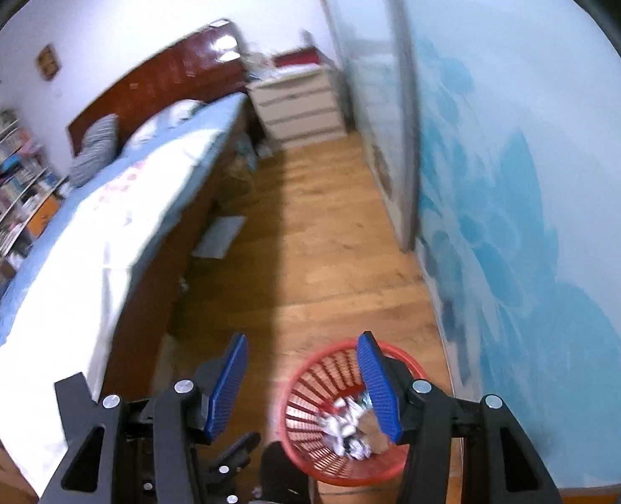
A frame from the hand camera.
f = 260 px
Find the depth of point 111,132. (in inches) 63.5
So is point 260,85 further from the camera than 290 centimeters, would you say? no
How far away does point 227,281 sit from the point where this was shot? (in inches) 40.8
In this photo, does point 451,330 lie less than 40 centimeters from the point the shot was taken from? no
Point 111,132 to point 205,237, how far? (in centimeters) 162.1
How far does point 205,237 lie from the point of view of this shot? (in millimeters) 1289
